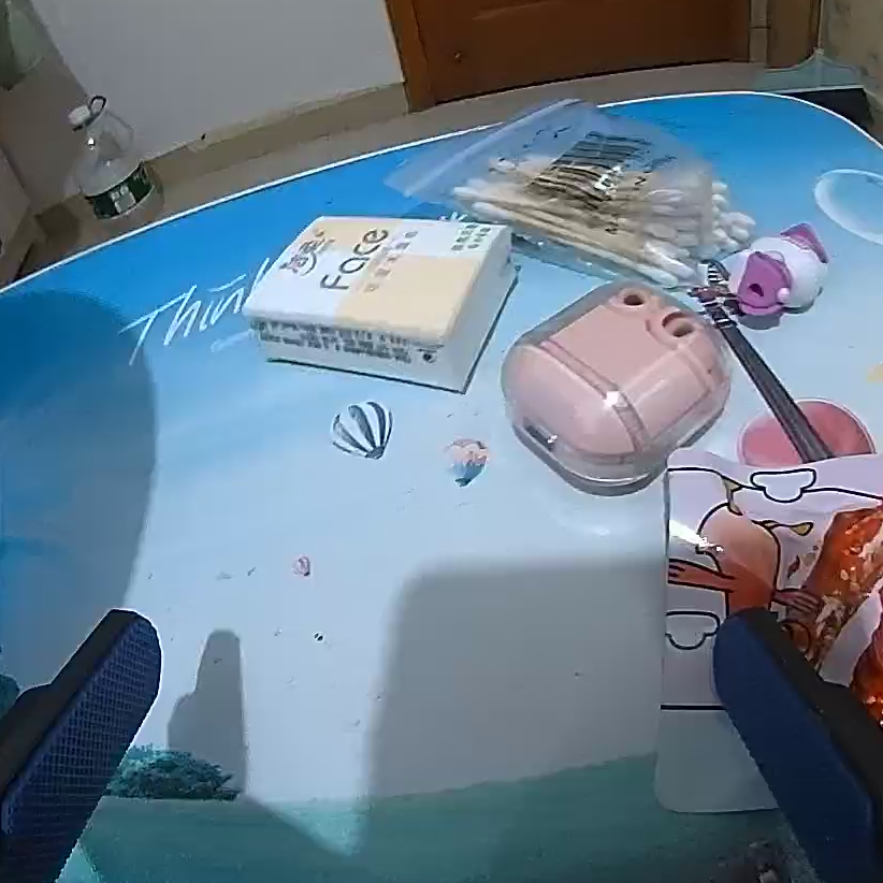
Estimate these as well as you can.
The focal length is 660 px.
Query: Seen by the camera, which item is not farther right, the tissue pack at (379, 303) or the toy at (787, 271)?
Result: the tissue pack
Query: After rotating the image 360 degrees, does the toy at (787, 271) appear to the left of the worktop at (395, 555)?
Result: no
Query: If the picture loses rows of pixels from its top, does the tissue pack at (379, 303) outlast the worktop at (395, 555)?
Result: no
